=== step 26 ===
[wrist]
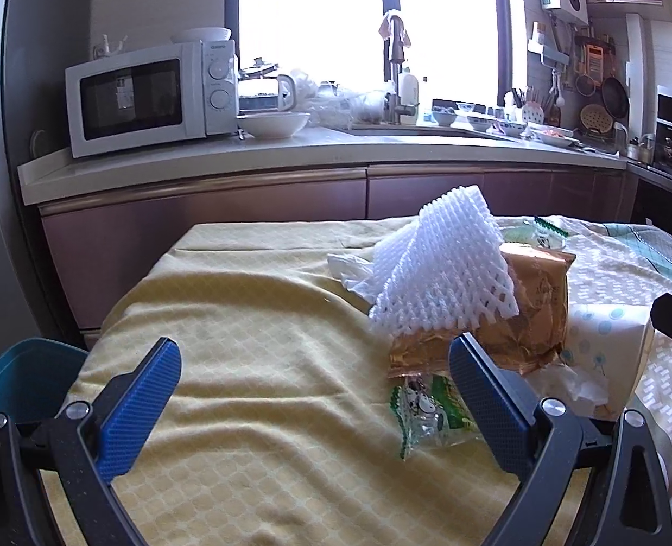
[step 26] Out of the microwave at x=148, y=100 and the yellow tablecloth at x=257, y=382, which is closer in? Going with the yellow tablecloth.
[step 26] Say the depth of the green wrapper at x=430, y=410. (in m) Estimated at 0.176 m.
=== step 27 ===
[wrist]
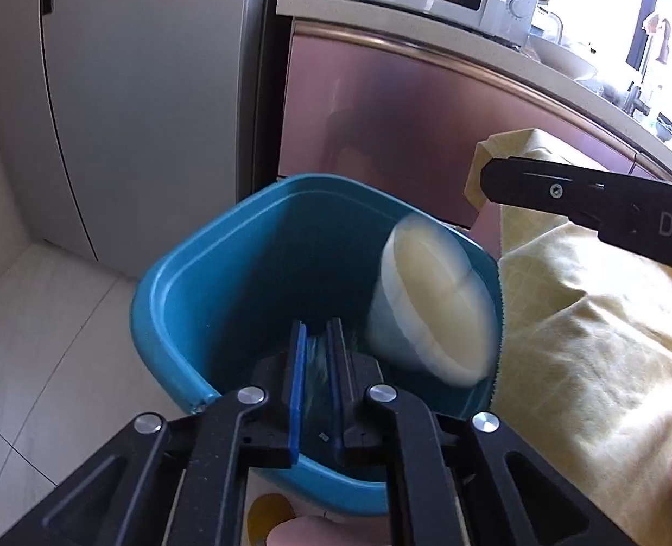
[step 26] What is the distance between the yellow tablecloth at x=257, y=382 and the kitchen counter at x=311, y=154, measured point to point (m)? Estimated: 0.519 m.
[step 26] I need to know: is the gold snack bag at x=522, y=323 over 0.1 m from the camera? Yep.
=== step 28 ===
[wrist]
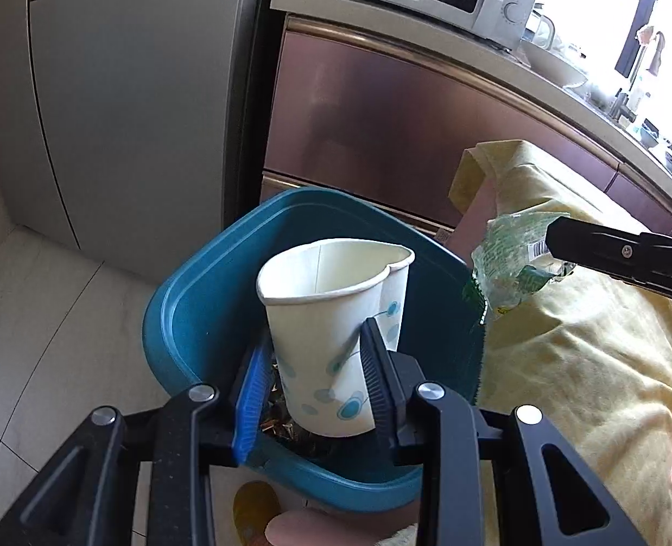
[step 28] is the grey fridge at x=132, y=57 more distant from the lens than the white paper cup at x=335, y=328 Yep.
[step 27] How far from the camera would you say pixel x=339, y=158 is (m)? 0.610 m.
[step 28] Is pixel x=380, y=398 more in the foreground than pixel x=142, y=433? Nope.
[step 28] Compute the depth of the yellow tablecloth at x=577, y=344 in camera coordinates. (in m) Its depth is about 0.150 m.
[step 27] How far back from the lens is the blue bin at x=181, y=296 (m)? Close to 0.187 m.
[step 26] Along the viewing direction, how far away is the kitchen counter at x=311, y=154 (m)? Roughly 0.633 m from the viewpoint.
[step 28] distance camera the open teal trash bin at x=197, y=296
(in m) It's about 0.204 m away.
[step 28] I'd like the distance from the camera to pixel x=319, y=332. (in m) The depth is 0.113 m.
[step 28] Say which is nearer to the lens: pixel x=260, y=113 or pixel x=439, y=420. Closer: pixel x=439, y=420
